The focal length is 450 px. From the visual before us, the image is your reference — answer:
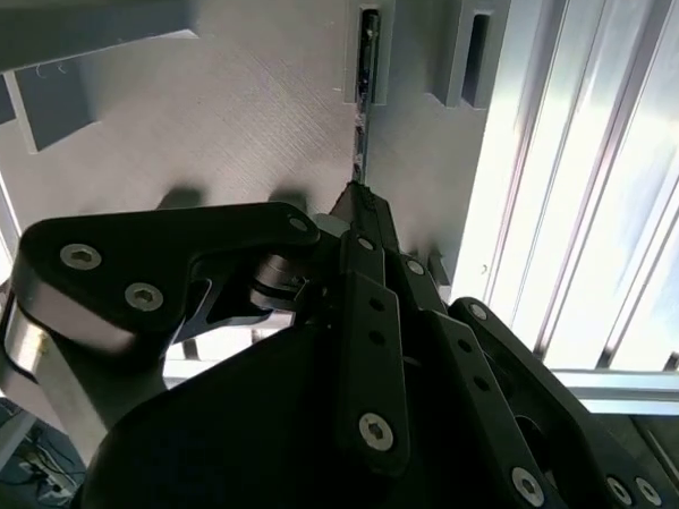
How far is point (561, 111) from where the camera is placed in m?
0.186

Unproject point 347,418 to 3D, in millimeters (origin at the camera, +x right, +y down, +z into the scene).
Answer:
(1, 24, 66)

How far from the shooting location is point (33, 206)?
0.200 meters

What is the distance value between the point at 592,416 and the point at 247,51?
0.159m

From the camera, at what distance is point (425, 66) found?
6.68 inches

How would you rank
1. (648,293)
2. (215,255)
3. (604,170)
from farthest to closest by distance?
(648,293) → (604,170) → (215,255)

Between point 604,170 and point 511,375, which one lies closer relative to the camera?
point 511,375

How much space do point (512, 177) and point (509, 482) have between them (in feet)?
0.519

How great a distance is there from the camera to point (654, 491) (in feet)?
0.283

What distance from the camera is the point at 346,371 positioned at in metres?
0.075

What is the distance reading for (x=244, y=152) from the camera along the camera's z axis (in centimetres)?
18.7

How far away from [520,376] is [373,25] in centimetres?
11.1

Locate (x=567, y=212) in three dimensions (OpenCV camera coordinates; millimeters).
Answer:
(106, -20, 210)

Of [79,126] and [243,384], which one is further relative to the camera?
[79,126]

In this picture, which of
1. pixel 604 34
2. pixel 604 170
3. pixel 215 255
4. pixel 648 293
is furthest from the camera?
pixel 648 293

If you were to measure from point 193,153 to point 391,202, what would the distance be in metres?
0.088

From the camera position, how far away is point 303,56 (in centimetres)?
16.8

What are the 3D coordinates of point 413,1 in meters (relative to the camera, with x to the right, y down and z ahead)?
(0.026, -0.091, 0.159)

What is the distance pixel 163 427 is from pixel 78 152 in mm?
167

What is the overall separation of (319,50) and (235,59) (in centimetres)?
3.2

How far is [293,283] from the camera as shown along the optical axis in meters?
0.114

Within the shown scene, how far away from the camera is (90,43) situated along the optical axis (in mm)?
98

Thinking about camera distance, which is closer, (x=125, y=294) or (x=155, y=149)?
(x=125, y=294)
